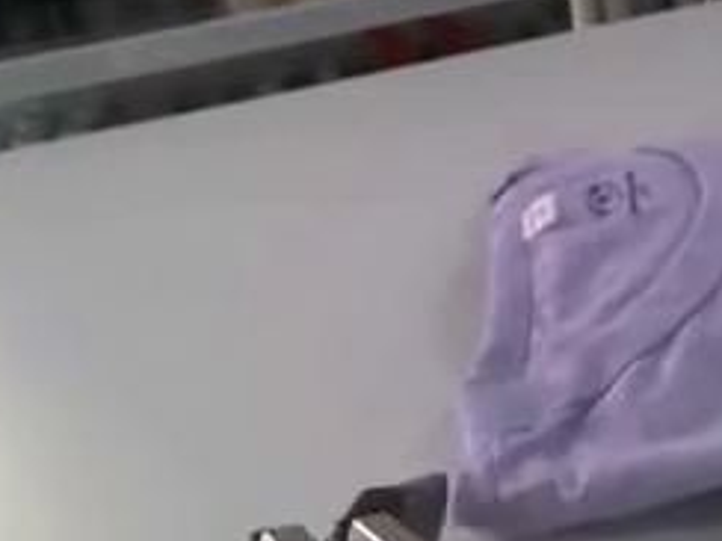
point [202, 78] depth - 1350 mm
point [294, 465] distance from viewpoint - 295 mm
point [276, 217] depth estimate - 439 mm
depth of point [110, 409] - 344 mm
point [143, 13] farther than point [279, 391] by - 751 mm
